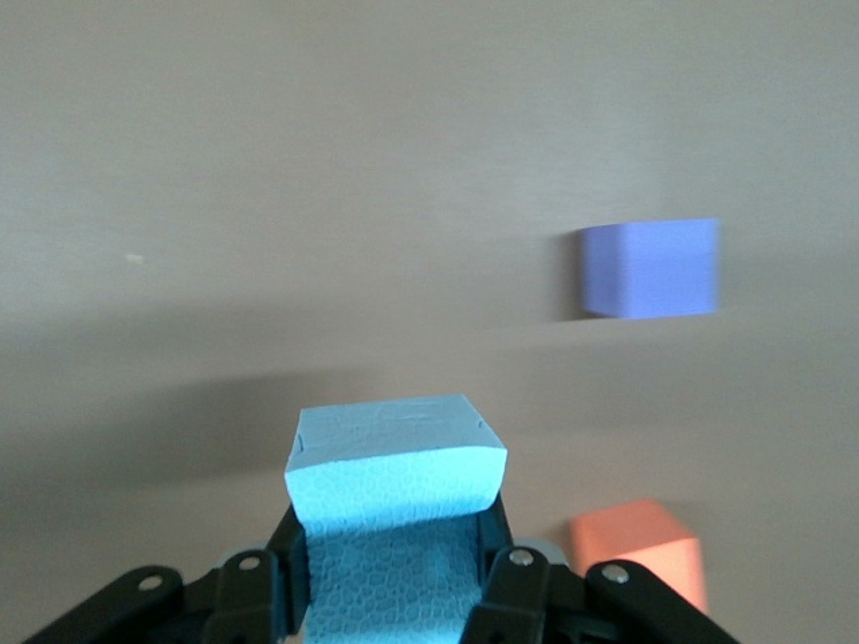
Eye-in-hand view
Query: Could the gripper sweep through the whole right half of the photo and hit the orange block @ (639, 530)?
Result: Yes
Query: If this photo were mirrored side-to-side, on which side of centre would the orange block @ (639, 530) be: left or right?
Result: Left
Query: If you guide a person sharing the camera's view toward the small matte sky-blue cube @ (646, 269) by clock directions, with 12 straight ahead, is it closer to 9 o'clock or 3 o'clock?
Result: 3 o'clock
